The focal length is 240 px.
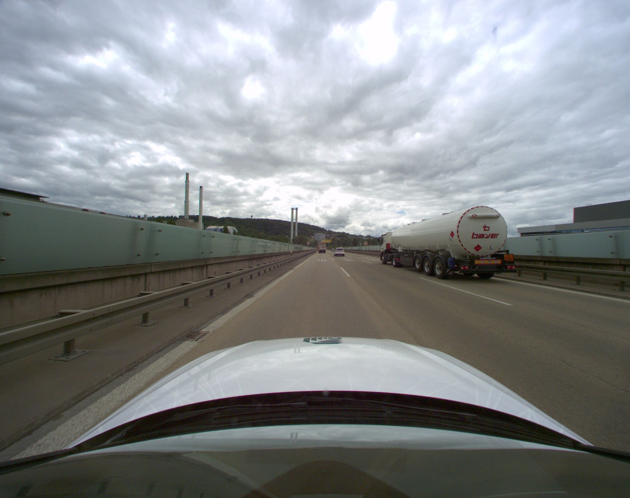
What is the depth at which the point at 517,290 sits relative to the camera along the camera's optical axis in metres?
8.21

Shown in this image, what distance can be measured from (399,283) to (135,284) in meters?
9.04

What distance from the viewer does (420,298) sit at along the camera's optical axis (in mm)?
7040

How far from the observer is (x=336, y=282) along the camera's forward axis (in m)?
10.7

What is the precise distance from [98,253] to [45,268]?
0.85 meters

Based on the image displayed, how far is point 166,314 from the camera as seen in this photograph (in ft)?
16.5

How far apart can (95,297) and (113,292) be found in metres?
0.37

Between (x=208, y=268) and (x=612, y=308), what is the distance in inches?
463

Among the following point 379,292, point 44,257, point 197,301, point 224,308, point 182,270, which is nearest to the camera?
point 44,257

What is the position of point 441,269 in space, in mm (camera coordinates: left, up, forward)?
(-5971, -1047, 11530)

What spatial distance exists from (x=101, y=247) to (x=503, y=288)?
12.0 m

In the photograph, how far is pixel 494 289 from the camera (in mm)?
8499

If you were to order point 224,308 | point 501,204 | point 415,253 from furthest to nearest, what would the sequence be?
point 415,253
point 501,204
point 224,308

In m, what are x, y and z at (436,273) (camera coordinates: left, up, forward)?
(-6.07, -1.34, 12.23)

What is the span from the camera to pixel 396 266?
61.1 feet

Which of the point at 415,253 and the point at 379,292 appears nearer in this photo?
the point at 379,292

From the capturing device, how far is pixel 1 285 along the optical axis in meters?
3.05

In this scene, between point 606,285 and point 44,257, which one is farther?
point 606,285

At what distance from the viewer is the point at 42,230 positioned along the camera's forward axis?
3.55 m

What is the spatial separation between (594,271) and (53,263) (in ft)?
48.3

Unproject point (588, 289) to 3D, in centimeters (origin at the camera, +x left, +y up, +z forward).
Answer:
(-913, -139, 801)

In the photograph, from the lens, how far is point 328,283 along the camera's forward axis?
1048 centimetres
